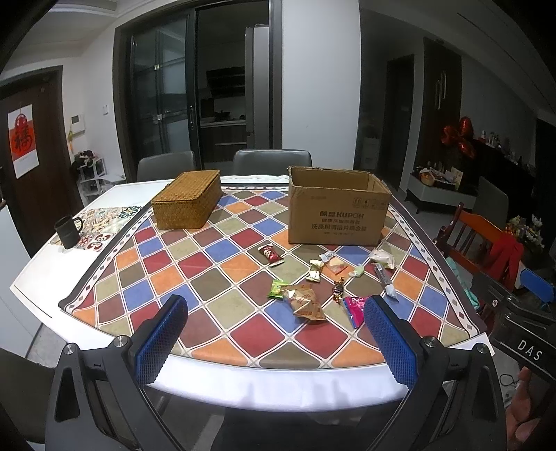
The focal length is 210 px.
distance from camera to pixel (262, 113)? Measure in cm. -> Estimated at 154 centimeters.
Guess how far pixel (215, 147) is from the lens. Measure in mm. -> About 3370 millimeters from the camera.
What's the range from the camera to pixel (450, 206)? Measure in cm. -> That's 213 centimeters.
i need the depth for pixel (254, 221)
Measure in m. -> Looks like 0.61 meters.
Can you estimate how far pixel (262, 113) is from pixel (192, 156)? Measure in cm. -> Around 84 centimeters, point to point.
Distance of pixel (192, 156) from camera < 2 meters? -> Yep.
